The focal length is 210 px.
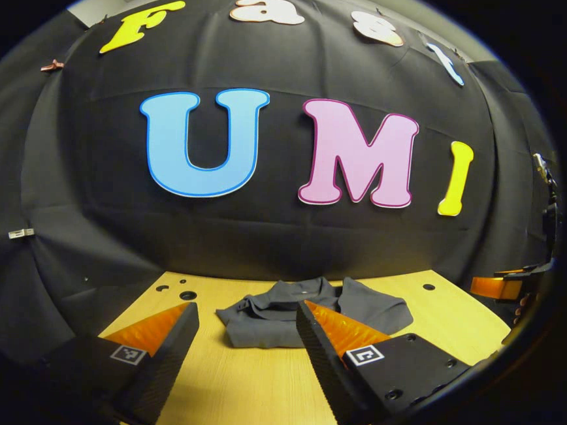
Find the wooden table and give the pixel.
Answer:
(249, 390)

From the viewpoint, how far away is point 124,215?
0.50m

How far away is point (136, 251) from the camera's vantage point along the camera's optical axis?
0.55 metres

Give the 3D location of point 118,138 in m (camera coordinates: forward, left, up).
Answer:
(0.417, 0.450, 0.245)

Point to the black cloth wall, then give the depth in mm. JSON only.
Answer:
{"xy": [236, 239], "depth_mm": 568}

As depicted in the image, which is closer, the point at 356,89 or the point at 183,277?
the point at 356,89

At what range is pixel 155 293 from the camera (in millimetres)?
508

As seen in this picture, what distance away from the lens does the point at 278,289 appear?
23.29 inches

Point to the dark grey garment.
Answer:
(288, 316)

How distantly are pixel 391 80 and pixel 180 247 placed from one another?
857 mm

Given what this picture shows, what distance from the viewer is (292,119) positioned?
0.47 metres

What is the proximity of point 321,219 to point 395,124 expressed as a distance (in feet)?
1.23

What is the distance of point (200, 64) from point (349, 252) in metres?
0.75

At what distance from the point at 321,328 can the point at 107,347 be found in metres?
0.12

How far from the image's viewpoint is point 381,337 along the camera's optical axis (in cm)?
8.8

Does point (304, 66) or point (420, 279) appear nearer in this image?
point (304, 66)

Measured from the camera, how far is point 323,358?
80 mm

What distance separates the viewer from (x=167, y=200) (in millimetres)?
500

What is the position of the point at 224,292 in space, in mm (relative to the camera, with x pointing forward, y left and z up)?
(566, 169, -275)

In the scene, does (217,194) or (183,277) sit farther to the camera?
(183,277)
